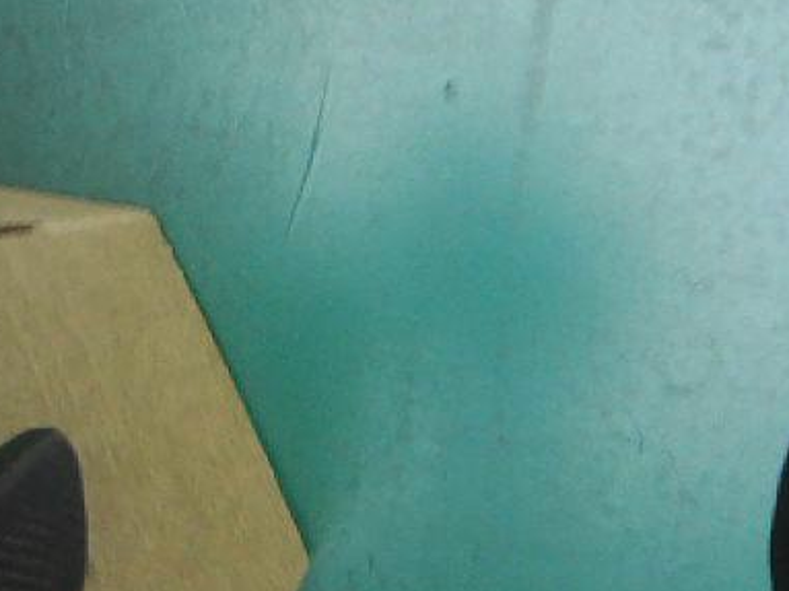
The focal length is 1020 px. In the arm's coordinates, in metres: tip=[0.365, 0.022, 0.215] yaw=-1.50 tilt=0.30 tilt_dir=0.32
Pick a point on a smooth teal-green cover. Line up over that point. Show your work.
Smooth teal-green cover: at (590, 136)
Where the gripper would land: (456, 318)
Gap right in the image ≈ 0.032 m
Gap up in the image ≈ 0.047 m
Image right, in the arm's axes = (cos(yaw), sin(yaw)) = (cos(-1.50), sin(-1.50)) = (0.071, -0.997)
Image up, in the arm's axes = (-sin(yaw), cos(yaw)) = (0.997, 0.071)
Move = gap right × image right + gap up × image up = 0.032 × (0.071, -0.997) + 0.047 × (0.997, 0.071) = (0.049, -0.029) m
Target = tip + move = (0.365, 0.022) + (0.049, -0.029) = (0.414, -0.007) m
Distance to move = √(0.049² + (-0.029)²) = 0.057 m
Lined up before the move (within 0.02 m)? 0.057 ≥ 0.02, so no
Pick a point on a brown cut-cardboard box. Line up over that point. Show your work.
Brown cut-cardboard box: at (23, 281)
Where the gripper would land: (456, 318)
Gap right in the image ≈ -0.076 m
Gap up in the image ≈ 0.017 m
Image right, in the arm's axes = (cos(yaw), sin(yaw)) = (cos(-1.50), sin(-1.50)) = (0.071, -0.997)
Image up, in the arm's axes = (-sin(yaw), cos(yaw)) = (0.997, 0.071)
Move = gap right × image right + gap up × image up = -0.076 × (0.071, -0.997) + 0.017 × (0.997, 0.071) = (0.012, 0.077) m
Target = tip + move = (0.365, 0.022) + (0.012, 0.077) = (0.377, 0.099) m
Distance to move = √(0.012² + 0.077²) = 0.078 m
Lined up before the move (within 0.02 m)? 0.078 ≥ 0.02, so no
